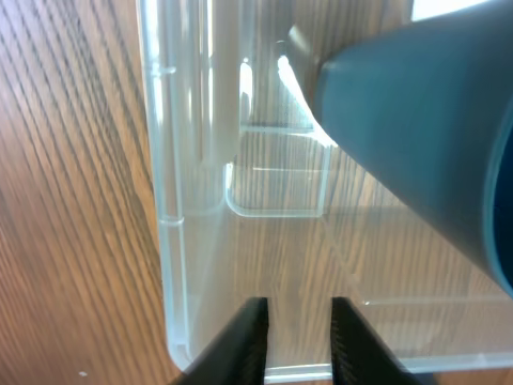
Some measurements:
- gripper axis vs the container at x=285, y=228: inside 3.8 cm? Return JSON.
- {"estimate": false}
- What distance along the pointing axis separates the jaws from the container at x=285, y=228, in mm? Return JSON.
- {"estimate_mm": 175}
